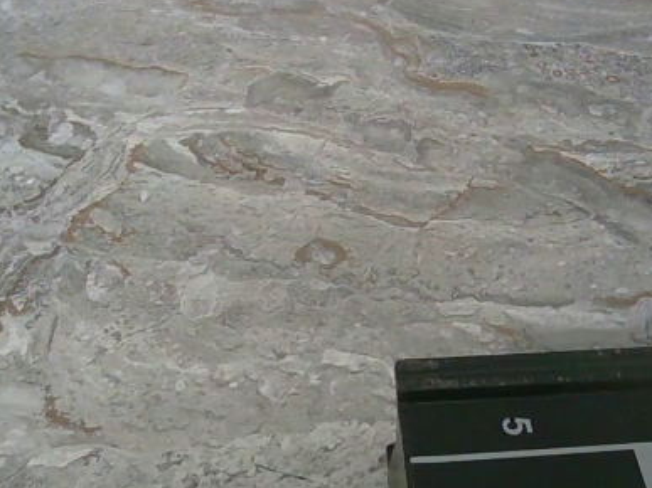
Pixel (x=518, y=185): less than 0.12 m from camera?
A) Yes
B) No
B
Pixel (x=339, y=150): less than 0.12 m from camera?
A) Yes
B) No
B
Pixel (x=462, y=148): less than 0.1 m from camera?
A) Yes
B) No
B
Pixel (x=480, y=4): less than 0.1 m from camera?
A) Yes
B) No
B
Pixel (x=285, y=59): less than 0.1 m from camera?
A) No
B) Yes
A
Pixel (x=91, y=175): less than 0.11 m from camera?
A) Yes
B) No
B
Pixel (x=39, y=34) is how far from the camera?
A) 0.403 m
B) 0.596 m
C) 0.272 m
C
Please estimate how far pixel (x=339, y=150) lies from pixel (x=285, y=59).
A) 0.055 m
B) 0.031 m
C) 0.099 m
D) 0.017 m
A
